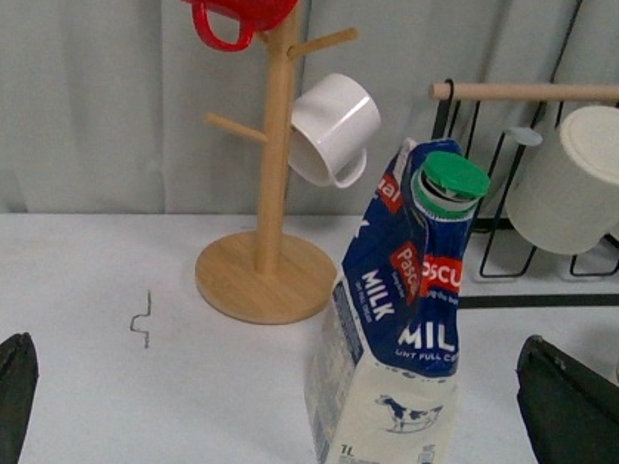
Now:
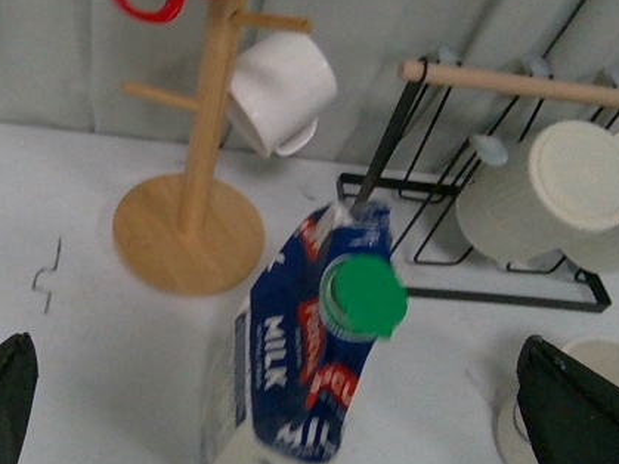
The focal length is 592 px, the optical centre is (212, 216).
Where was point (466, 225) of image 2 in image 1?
[521, 225]
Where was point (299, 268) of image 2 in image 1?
[383, 224]
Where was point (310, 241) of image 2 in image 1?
[390, 195]
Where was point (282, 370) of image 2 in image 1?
[388, 305]
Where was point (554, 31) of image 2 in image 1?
[554, 58]
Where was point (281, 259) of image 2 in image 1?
[366, 223]
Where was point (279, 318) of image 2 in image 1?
[374, 272]
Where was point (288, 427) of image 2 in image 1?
[407, 331]
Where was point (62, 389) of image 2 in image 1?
[173, 407]
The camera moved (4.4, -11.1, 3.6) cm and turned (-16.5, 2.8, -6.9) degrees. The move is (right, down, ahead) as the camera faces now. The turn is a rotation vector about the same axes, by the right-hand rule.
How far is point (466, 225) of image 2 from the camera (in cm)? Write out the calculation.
Match in image 1: (521, 225)
Lens distortion: small
Without the rotation = (521, 225) rotated by (16.5, -2.8, 6.9) degrees = (500, 89)
Shift in y = 89 − 225 = -136 px
Pixels from centre = 89 − 216 = -127 px
Depth = (focal length × move down − pixels from centre × move ahead) / shift = (592 × (-11.1) − (-127) × 3.6) / (-136) = (-6571.2 − (-457.2)) / (-136) = -6114 / (-136) = 45.0 cm
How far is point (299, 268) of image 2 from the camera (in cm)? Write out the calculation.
Match in image 1: (383, 224)
Lens distortion: small
Without the rotation = (383, 224) rotated by (16.5, -2.8, 6.9) degrees = (365, 70)
Shift in y = 70 − 268 = -198 px
Pixels from centre = 70 − 216 = -146 px
Depth = (focal length × move down − pixels from centre × move ahead) / shift = (592 × (-11.1) − (-146) × 3.6) / (-198) = (-6571.2 − (-525.6)) / (-198) = -6045.6 / (-198) = 30.5 cm
